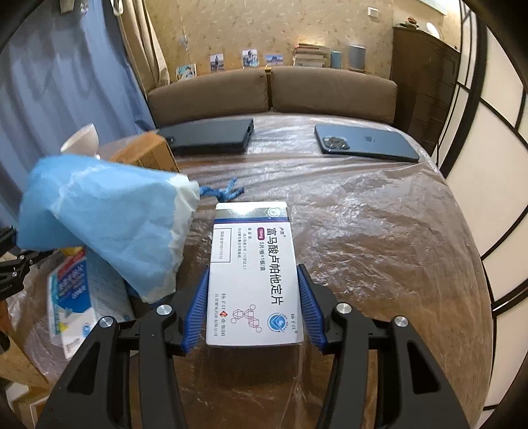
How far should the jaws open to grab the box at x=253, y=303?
It's about 5 cm across.
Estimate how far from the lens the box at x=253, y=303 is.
The box at x=253, y=303 sits about 10 cm away.
